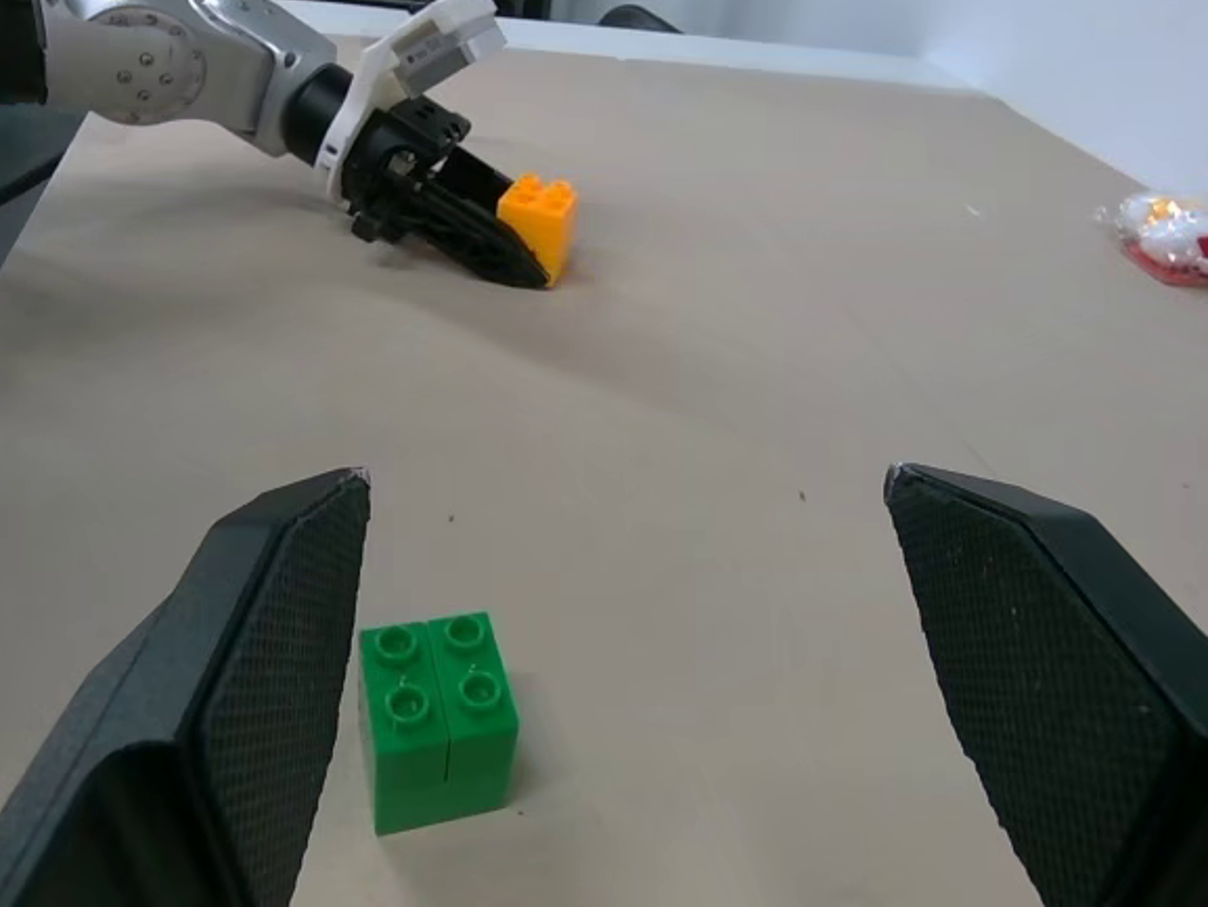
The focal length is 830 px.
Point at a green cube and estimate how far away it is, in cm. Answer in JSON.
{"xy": [438, 750], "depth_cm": 16.7}
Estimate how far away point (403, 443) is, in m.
0.283
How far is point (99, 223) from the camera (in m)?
0.368
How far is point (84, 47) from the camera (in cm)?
32.8
